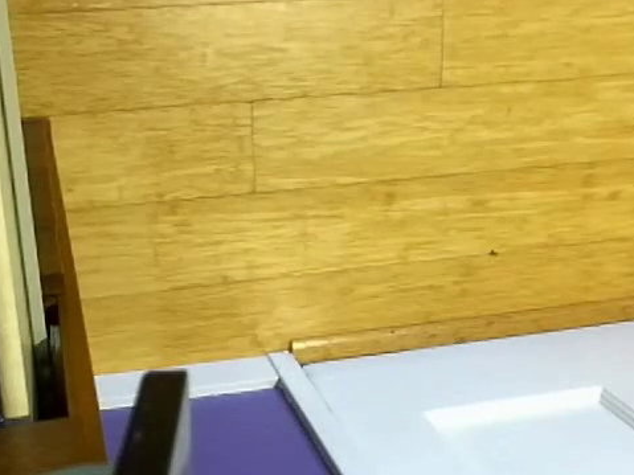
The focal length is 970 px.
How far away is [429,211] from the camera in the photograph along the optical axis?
157.6 centimetres

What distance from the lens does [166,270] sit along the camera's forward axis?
1.48 meters

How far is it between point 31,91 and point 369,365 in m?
0.67

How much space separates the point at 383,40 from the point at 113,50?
400 mm

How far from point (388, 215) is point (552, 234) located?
0.989ft

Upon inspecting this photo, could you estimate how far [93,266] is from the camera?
56.99 inches

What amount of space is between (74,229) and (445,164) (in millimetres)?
587

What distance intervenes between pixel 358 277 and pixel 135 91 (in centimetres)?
46.0

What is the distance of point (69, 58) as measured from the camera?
135.7 cm

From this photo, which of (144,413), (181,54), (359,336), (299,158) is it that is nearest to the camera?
(144,413)

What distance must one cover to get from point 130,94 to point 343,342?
1.721 ft

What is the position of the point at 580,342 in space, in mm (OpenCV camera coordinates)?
(443, 178, 1658)

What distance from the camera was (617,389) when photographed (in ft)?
4.84

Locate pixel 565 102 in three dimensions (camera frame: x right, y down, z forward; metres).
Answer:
(0.397, -0.215, 1.600)

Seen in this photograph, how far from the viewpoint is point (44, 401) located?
0.49m

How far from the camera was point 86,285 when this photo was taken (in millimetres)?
1454

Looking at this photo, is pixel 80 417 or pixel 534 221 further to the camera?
pixel 534 221

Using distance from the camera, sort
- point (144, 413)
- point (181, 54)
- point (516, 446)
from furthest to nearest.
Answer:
point (181, 54) > point (516, 446) > point (144, 413)

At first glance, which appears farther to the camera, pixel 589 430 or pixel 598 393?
pixel 598 393

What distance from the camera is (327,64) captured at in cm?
146.4

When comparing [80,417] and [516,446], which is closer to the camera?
[80,417]

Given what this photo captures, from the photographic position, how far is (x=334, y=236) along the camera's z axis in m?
1.54

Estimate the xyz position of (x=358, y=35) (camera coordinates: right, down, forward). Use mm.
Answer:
(59, -298, 1464)
